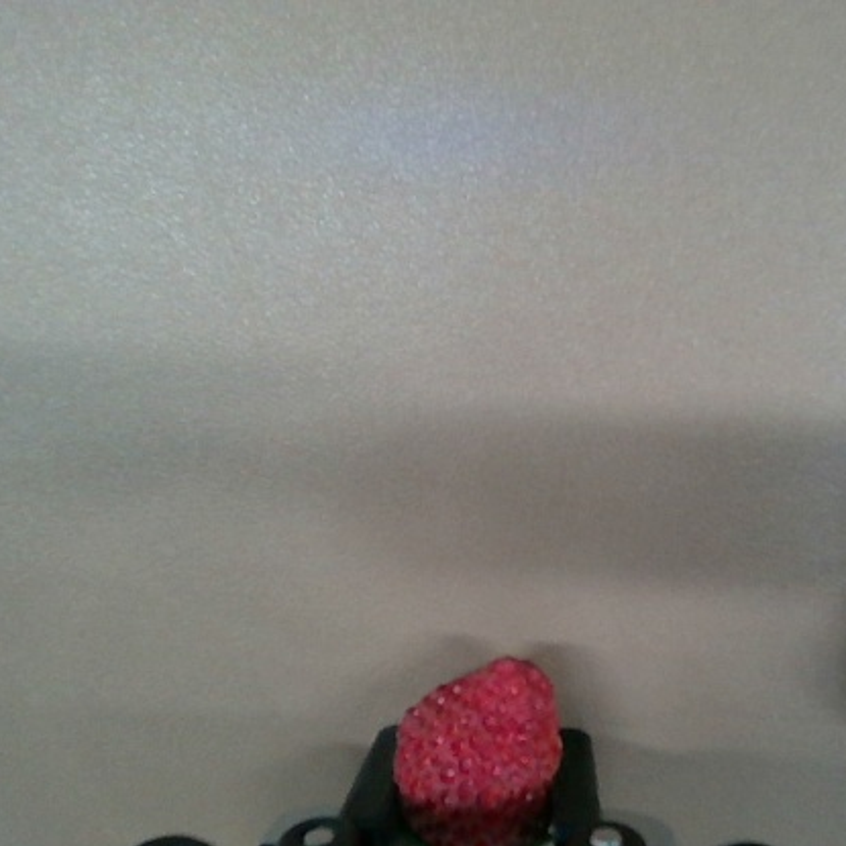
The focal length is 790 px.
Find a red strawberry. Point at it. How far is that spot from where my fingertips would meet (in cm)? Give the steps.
Where the fingertips would meet: pixel (487, 779), depth ≈ 16.4 cm
Red strawberry: pixel (478, 759), depth ≈ 13.1 cm
Forward = object depth − fingertip depth = 13.1 − 16.4 = -3.3 cm
Right of the fingertips ≈ 0.1 cm
Down from the fingertips ≈ -1.5 cm
Total distance = √(forward² + right² + down²) = √((-3.3)² + 0.1² + (-1.5)²) = 3.6 cm
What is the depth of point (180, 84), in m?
0.132
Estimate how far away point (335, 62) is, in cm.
13.1
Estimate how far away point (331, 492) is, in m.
0.146
